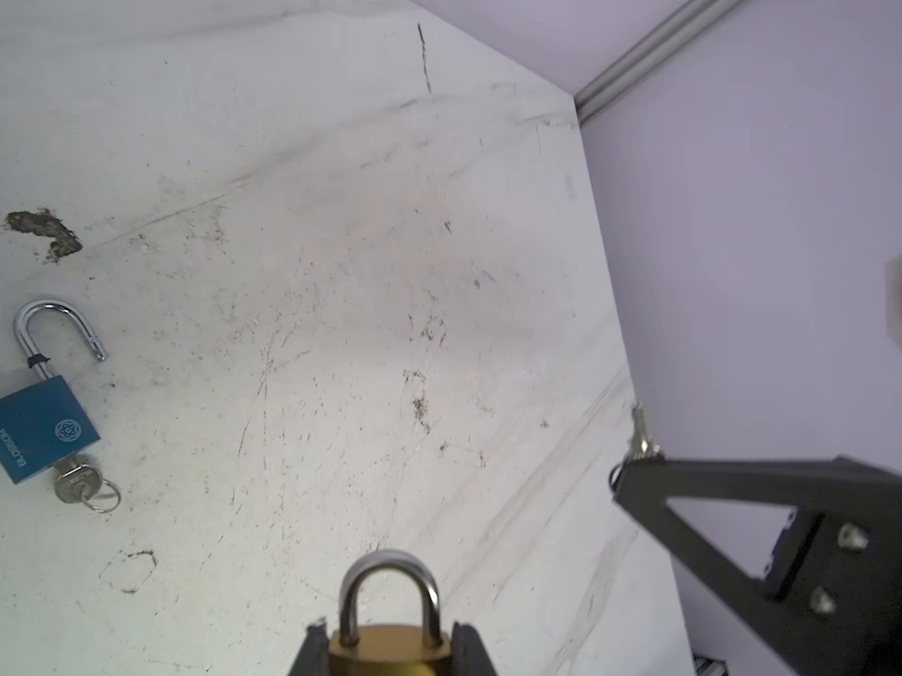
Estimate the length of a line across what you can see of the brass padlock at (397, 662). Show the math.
Real size ~ 2.2 cm
Opposite edges: (329, 662), (449, 662)
Size in pixels = 449 - 329 = 120 px
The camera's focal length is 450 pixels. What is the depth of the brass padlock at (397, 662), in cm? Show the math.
Depth = focal length * real size / size in pixels = 450 * 2.2 / 120 = 8.3 cm
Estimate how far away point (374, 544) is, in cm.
31.5
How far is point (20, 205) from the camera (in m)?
0.232
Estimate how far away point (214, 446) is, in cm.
26.6
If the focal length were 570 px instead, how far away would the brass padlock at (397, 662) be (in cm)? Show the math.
Depth = focal length * real size / size in pixels = 570 * 2.2 / 120 = 10.4 cm
